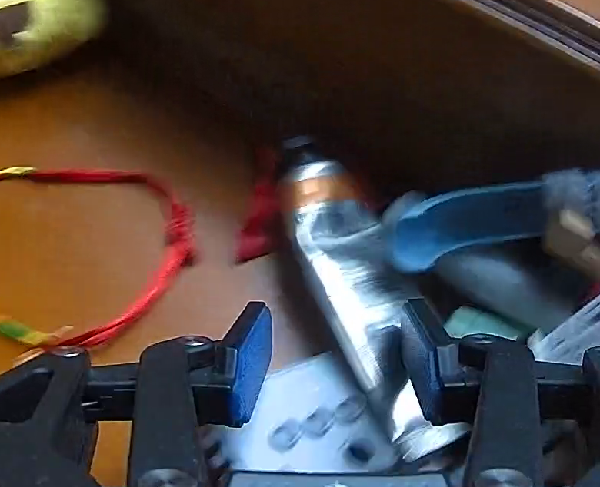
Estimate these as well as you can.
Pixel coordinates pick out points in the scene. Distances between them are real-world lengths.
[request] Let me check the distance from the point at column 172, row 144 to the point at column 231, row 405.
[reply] Around 6.2 in
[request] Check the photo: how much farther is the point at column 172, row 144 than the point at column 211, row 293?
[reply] Around 1.5 in
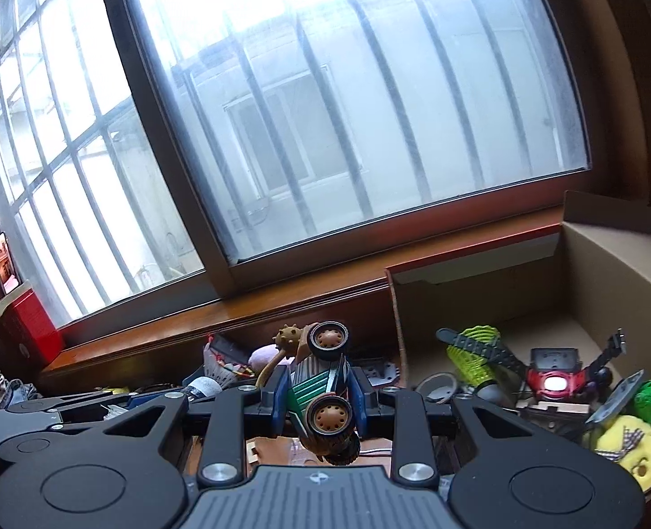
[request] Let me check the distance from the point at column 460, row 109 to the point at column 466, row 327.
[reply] Around 16.0 in
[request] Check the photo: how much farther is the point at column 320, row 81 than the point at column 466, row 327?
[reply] Around 5.8 in
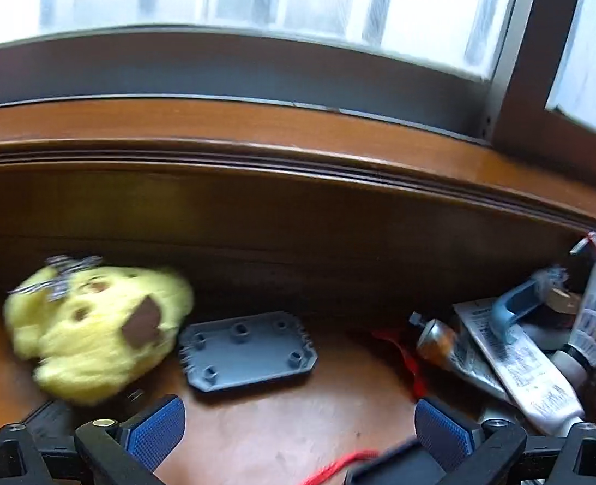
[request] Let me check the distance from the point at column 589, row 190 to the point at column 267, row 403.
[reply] Around 12.3 in
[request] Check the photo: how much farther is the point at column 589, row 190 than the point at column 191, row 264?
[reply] Around 2.5 in
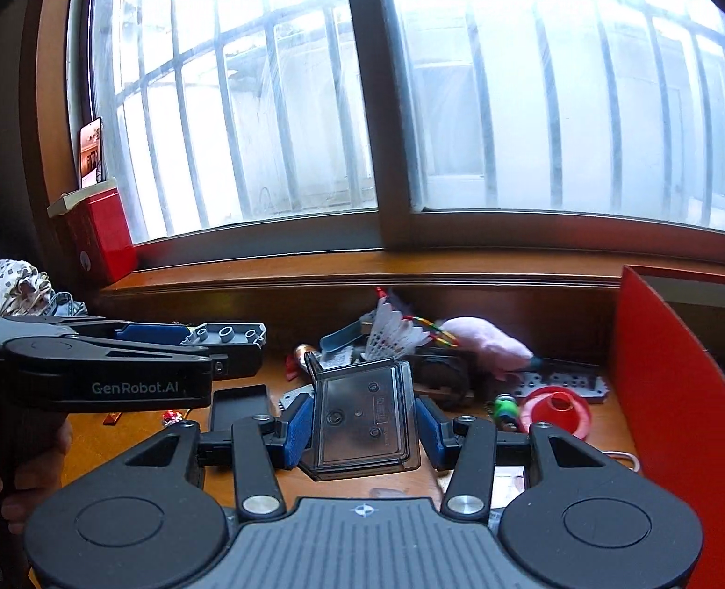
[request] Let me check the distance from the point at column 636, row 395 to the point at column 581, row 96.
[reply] Around 18.6 in
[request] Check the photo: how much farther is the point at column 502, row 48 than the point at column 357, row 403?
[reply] Around 11.5 in
